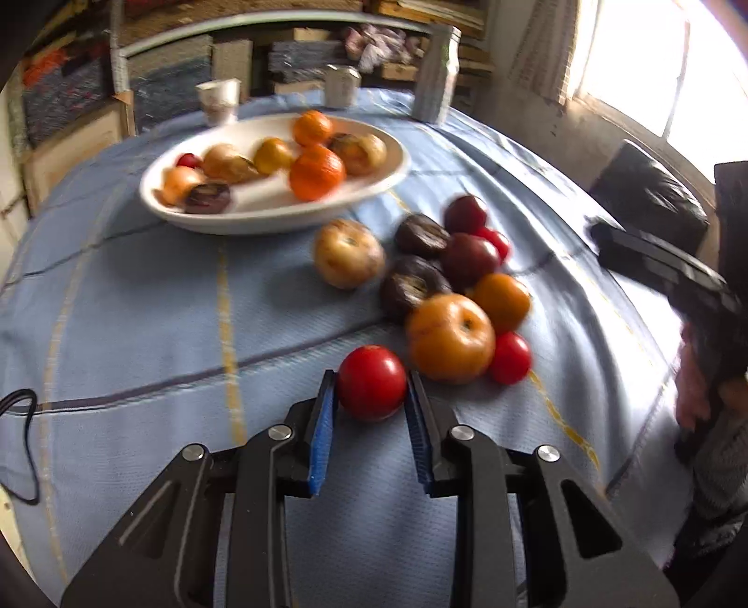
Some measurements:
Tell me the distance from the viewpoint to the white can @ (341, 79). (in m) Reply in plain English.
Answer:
Relative to the camera, the white can @ (341, 79) sits at a depth of 0.397 m.
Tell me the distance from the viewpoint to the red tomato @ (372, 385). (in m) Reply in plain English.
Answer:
Relative to the camera, the red tomato @ (372, 385) sits at a depth of 0.104 m.
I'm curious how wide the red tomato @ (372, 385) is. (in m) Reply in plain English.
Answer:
The width of the red tomato @ (372, 385) is 0.027 m.
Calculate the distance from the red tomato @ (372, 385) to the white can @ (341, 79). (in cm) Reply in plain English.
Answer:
distance from the red tomato @ (372, 385) to the white can @ (341, 79) is roughly 53.3 cm
